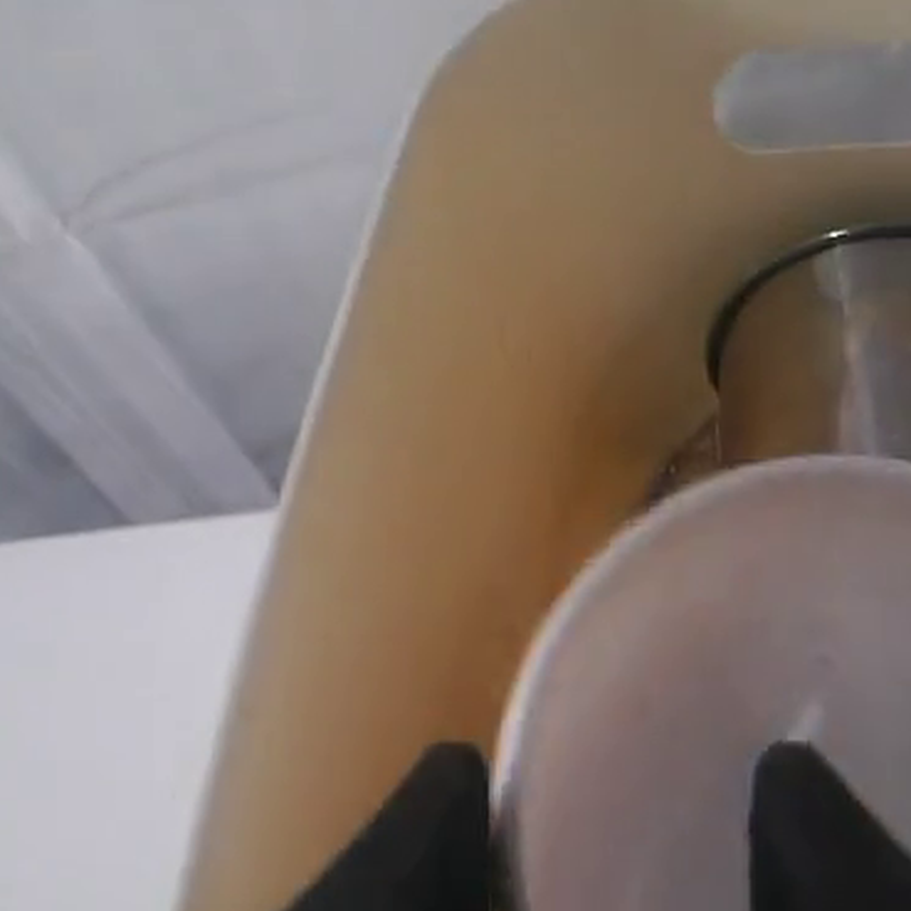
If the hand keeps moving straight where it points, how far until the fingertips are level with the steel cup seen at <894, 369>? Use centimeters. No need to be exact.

Approx. 16cm.

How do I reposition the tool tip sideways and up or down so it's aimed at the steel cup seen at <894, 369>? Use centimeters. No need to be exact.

Right: 6cm and up: 1cm.

